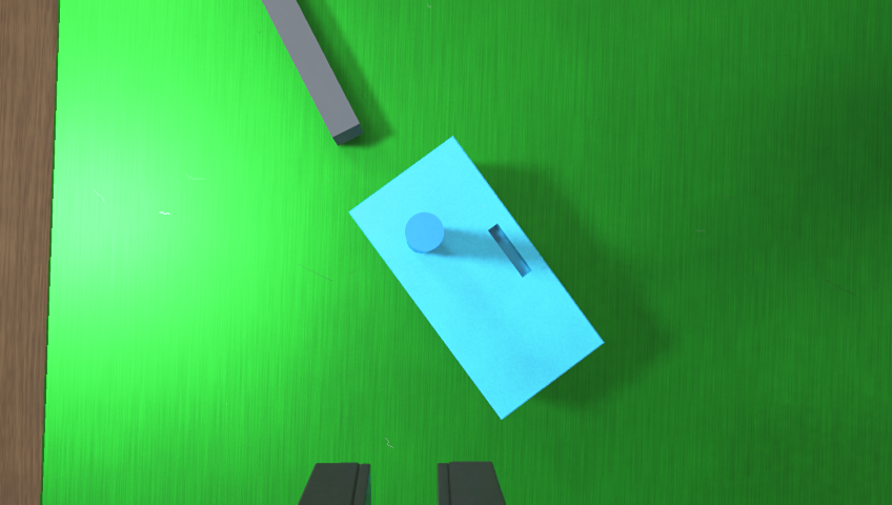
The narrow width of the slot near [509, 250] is 0.4 centimetres.
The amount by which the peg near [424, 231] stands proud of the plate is 7.0 centimetres.
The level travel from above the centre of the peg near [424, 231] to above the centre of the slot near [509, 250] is 3.1 centimetres.
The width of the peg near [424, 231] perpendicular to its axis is 1.0 centimetres.
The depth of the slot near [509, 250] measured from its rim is 0.6 centimetres.
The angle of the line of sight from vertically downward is 3 deg.
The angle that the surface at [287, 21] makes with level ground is 0 deg.
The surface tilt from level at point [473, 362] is 0 deg.
